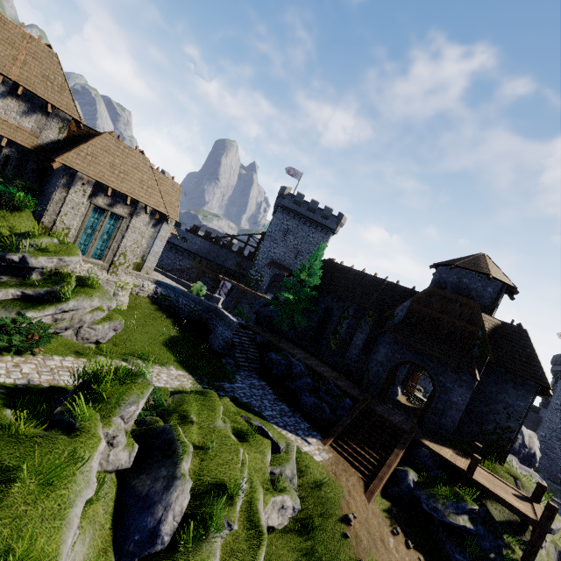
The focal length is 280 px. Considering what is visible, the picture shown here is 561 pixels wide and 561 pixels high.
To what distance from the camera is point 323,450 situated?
14.5m

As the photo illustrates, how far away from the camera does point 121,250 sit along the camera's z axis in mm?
19953

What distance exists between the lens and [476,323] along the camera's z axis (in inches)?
709

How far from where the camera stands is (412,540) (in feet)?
40.7

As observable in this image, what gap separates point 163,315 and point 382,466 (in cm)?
1846

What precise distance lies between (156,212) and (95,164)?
469cm

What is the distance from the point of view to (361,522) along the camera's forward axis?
1169 cm

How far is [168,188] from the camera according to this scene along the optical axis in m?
24.9

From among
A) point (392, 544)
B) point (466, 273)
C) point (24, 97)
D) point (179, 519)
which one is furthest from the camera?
point (466, 273)

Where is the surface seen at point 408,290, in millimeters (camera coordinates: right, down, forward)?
(11396, 901, 25062)

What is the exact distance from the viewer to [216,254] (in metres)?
46.2

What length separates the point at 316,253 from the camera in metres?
26.6

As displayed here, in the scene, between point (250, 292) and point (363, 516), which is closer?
point (363, 516)

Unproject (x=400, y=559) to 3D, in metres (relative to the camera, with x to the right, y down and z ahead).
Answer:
(4.83, 11.28, 11.33)

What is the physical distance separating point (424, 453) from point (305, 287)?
15546mm

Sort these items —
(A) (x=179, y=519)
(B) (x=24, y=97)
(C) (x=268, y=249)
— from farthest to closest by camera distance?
(C) (x=268, y=249) → (B) (x=24, y=97) → (A) (x=179, y=519)

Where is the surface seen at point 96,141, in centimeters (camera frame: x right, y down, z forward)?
(-1169, -885, 1786)

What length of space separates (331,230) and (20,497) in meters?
44.6

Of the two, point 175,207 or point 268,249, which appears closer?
point 175,207

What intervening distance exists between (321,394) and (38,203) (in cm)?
2117

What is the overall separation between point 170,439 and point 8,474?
4111 millimetres

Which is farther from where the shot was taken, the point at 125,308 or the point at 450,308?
the point at 125,308

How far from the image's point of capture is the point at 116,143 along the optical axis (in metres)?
18.9
